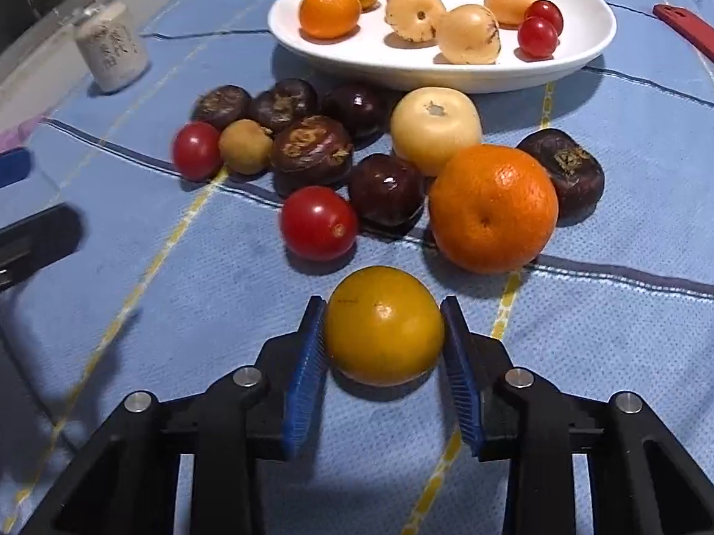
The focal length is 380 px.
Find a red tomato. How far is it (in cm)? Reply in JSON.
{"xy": [320, 224], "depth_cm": 13.7}
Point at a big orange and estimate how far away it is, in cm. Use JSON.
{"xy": [492, 199], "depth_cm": 11.6}
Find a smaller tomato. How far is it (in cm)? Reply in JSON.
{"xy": [536, 34], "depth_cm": 20.2}
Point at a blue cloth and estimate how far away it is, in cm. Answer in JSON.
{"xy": [702, 221], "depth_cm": 13.9}
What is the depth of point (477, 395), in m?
0.074
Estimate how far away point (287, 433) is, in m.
0.064
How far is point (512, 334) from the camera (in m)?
0.126
